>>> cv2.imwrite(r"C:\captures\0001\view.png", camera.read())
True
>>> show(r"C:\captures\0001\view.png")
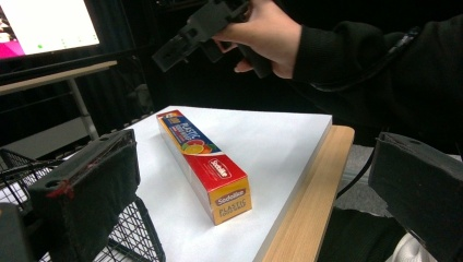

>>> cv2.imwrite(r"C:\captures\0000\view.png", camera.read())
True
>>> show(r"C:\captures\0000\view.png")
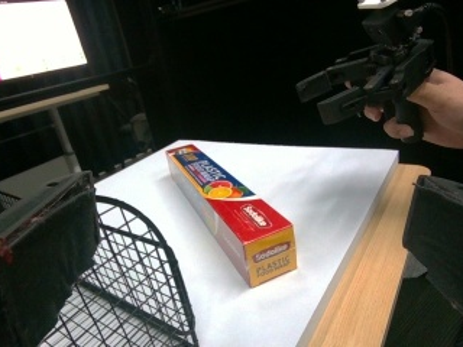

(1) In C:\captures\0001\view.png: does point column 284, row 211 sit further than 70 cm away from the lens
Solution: no
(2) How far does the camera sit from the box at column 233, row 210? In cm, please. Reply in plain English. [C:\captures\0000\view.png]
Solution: I'd say 33.4 cm.
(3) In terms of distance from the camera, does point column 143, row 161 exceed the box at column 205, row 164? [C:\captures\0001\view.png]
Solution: yes
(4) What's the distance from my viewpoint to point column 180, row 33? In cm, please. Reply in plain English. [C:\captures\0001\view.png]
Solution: Maybe 25.9 cm.
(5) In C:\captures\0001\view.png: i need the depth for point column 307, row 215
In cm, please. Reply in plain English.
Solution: 29.8 cm or so.
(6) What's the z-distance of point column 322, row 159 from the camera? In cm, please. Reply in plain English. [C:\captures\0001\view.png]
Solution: Depth: 40.4 cm.
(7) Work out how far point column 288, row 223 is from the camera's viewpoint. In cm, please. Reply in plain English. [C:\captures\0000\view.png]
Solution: Somewhere near 29.9 cm.
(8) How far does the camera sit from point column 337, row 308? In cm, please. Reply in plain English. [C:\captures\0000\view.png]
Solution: Depth: 28.0 cm.
